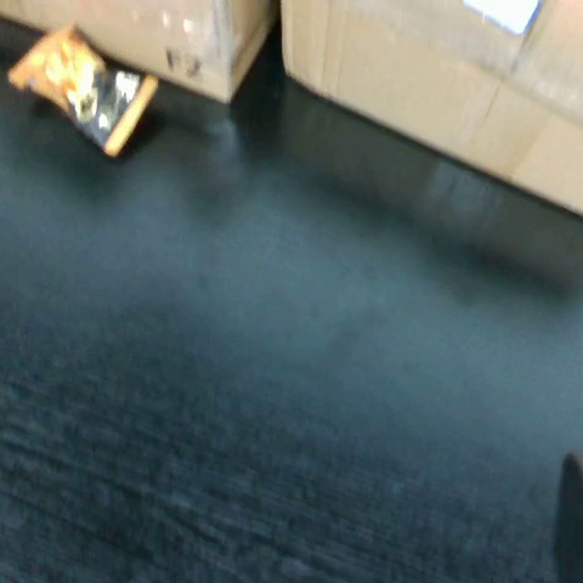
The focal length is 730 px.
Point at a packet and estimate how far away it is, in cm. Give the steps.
Position in the image: (103, 100)
Endpoints: (30, 51), (137, 120)
Apparent size = √((137 - 30)² + (120 - 51)²) = 127 px
Physical size ≈ 8.2 cm
Depth = focal length · physical size / apparent size = 730 · 8.2 / 127 = 47.1 cm
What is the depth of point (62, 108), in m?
0.500
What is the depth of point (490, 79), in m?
0.445
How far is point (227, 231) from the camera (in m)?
0.484
